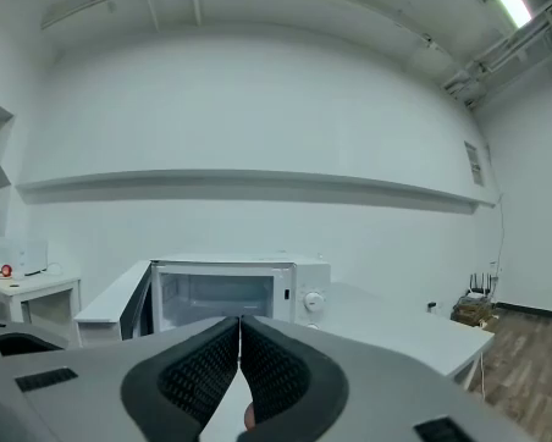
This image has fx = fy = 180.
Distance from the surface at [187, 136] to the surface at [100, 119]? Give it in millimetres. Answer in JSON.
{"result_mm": 735}
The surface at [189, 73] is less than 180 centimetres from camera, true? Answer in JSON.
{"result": true}
